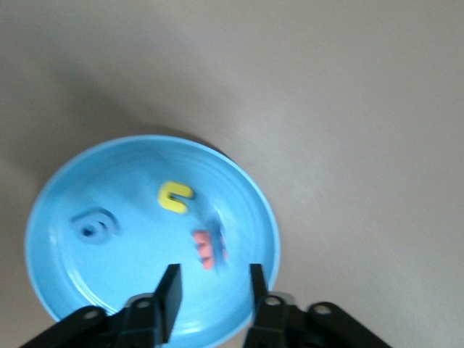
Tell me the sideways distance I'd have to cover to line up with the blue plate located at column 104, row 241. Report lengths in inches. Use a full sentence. The horizontal offset in the image from the tool tip to the blue plate located at column 104, row 241 is 3.8 inches left.
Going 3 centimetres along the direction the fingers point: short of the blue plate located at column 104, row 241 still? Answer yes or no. Yes.
